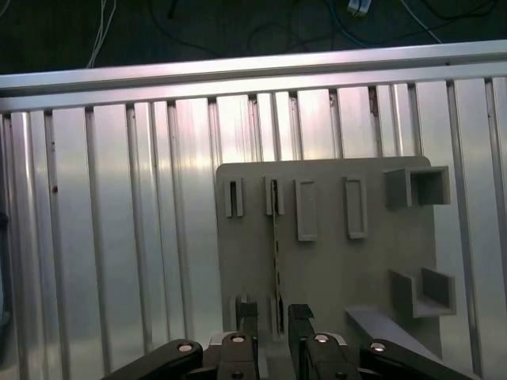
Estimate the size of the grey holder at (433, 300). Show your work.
Physical size ≈ 5.1 cm
Edges: (392, 295), (454, 290)
Size in the image = √((454 - 392)² + (295 - 290)²) = 62 px
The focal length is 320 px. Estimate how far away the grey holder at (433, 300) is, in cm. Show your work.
Depth = focal length · physical size / size in the image = 320 · 5.1 / 62 = 26.3 cm
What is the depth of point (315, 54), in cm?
30.7
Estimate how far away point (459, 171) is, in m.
0.31
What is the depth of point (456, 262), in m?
0.30
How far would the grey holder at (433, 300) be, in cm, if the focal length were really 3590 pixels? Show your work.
Depth = focal length · physical size / size in the image = 3590 · 5.1 / 62 = 295.3 cm
